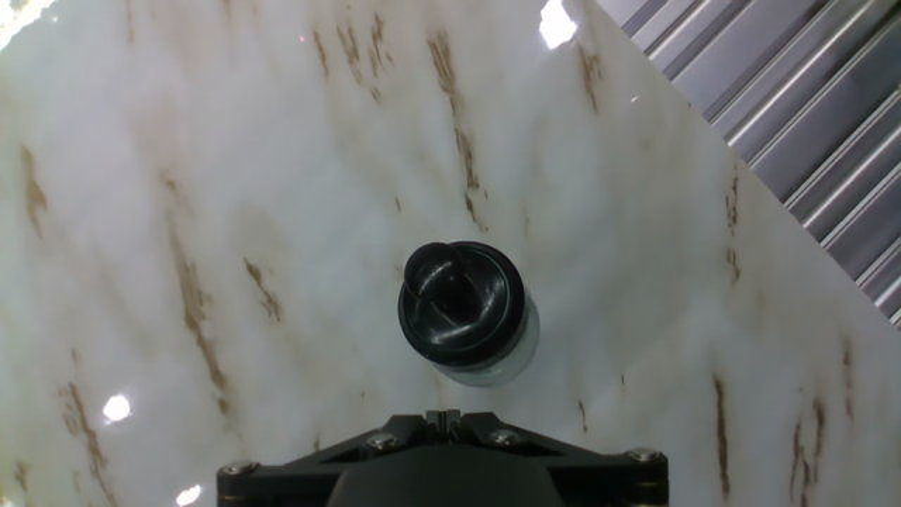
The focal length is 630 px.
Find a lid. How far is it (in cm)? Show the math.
Position in the image: (461, 303)
Edges: (399, 304), (524, 304)
Apparent span = 524 - 399 = 125 px
True span ≈ 6.1 cm
Distance = focal length * true span / apparent span = 630 * 6.1 / 125 = 30.7 cm
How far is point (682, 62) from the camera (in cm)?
42.2
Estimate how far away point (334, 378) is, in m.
0.415
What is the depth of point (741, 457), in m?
0.447
